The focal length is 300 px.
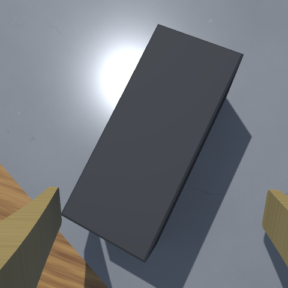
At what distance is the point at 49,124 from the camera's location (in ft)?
0.539

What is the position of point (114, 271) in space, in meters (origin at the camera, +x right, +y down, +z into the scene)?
(-0.014, 0.063, 0.145)

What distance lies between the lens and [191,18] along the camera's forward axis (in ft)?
0.541

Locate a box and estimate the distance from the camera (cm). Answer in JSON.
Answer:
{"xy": [152, 141], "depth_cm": 10.7}

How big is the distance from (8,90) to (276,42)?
0.497 ft

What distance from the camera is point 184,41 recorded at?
11.2 cm

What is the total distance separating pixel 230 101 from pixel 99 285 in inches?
4.50

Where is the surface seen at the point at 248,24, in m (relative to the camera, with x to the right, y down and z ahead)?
(0.056, -0.064, 0.160)

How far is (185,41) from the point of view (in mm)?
112

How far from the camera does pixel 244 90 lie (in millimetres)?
154

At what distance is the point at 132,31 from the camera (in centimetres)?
16.8

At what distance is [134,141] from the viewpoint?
0.107 m

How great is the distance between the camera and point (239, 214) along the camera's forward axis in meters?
0.143

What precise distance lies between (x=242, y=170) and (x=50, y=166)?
0.100m
